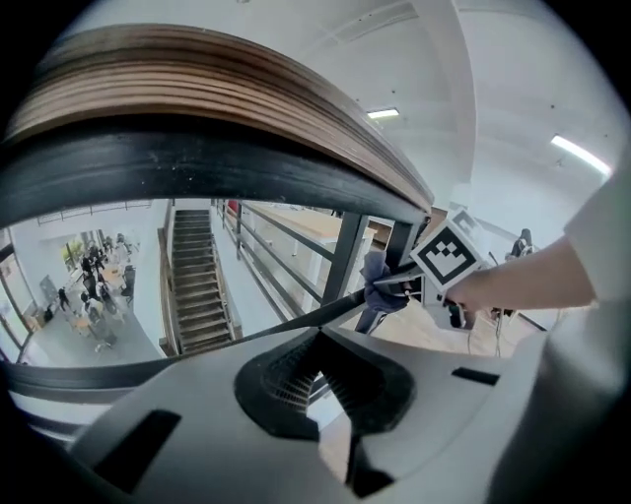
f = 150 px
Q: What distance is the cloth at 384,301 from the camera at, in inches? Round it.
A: approx. 10 inches
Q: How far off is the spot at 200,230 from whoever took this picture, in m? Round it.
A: approx. 3.96 metres
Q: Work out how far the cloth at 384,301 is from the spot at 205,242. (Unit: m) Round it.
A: approx. 5.09 metres
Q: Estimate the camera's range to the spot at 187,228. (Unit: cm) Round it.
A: approx. 375 centimetres
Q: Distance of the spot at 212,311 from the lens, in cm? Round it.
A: approx. 311 centimetres
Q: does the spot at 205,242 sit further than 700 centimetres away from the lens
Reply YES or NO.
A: NO
